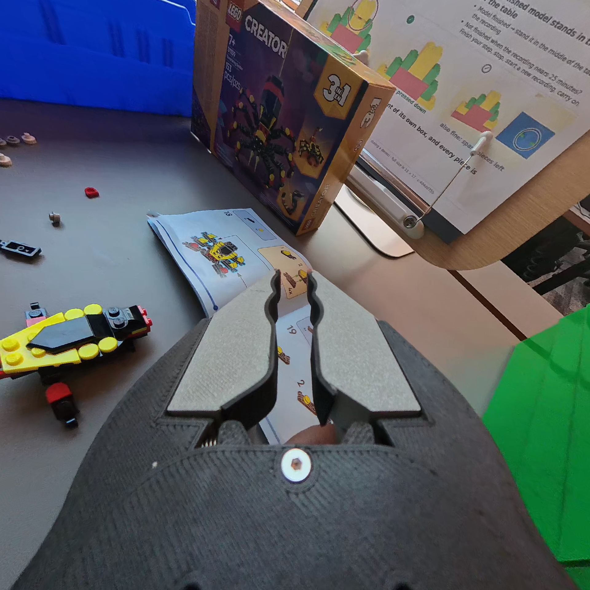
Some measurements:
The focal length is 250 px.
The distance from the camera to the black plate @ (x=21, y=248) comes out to 0.156 meters.
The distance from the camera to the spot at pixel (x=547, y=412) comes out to 0.164 meters.
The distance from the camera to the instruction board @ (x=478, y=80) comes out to 0.213 meters.
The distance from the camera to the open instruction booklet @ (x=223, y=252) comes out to 0.199 meters.
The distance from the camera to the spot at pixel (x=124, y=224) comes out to 0.199 meters.
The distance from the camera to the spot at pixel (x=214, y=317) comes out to 0.096 meters.
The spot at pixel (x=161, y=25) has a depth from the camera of 0.241 meters.
